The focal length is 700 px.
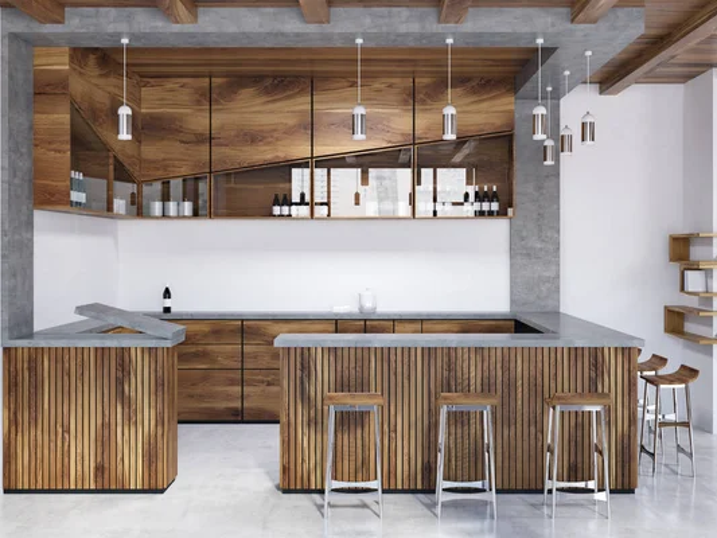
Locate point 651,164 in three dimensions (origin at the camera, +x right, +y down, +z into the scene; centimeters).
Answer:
(276, -98, 654)

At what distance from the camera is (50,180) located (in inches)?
190

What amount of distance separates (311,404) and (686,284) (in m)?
3.76

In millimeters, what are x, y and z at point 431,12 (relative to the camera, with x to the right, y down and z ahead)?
(461, -1623, 4447)

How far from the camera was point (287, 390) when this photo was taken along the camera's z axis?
441 centimetres

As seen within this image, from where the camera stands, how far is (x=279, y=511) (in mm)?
4115

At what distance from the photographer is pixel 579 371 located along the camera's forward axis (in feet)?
14.4

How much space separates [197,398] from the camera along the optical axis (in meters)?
6.34

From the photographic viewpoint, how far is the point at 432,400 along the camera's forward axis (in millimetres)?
4411

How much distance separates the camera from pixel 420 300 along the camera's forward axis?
6784mm

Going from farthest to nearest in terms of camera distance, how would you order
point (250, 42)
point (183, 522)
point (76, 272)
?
1. point (76, 272)
2. point (250, 42)
3. point (183, 522)

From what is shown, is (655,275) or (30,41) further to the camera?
(655,275)

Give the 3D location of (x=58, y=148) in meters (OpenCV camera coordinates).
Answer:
(-2.03, -0.82, 4.82)

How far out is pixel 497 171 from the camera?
6512 mm

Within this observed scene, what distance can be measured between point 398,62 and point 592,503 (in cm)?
365

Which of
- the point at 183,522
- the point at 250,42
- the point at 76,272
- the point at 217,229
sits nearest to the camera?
the point at 183,522

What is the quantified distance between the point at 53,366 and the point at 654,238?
5.23 m

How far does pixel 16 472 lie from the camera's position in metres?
4.47

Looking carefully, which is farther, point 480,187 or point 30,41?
point 480,187

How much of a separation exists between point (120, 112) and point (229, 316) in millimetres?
2508

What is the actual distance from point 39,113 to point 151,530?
2.84 m

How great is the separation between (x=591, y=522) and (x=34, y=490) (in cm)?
338

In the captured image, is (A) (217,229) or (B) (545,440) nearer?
(B) (545,440)
